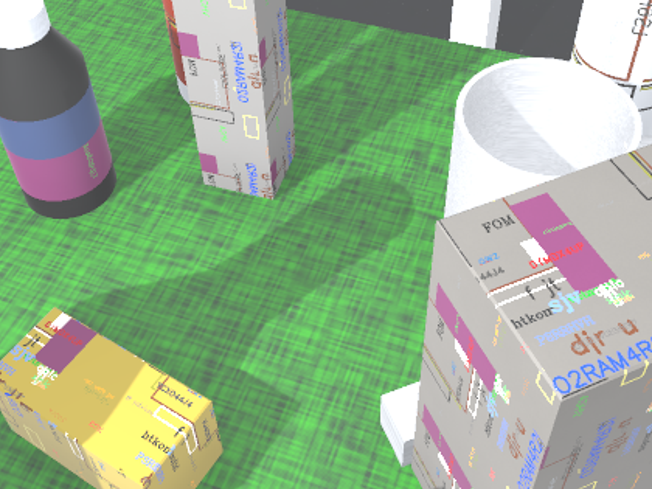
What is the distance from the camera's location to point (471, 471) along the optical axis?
1.056 ft

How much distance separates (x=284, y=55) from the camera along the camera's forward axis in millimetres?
456

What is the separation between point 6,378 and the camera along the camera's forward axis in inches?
14.89

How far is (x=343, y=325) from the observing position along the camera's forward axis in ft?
1.464

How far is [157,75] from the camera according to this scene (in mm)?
569

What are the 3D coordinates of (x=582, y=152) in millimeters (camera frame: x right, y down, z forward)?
(126, -45, 440)

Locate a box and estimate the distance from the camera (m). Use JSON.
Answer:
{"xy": [609, 354], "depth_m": 0.240}

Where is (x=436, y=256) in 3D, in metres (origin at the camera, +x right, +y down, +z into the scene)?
(0.034, 0.004, 0.281)

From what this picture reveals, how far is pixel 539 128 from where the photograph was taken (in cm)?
44.5

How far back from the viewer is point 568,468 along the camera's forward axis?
0.894 feet

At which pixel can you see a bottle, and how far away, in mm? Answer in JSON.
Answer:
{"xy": [44, 107], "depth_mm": 431}

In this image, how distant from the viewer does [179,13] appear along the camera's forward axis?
41.3 cm
